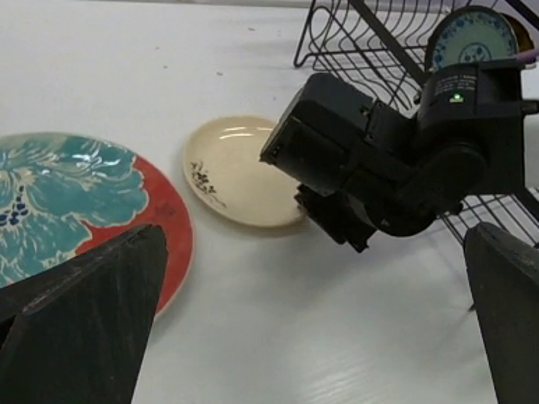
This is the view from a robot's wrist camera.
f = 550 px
**To get the floral plate at (x=7, y=206) centred in the shot as soon as possible, should the camera turn left or right?
Options: left | right**
left

**From the middle of the image, which direction, right or left, should a sideways sweep go so that it reaches the border having never met the floral plate at (x=7, y=206)?
Options: right | left**
right

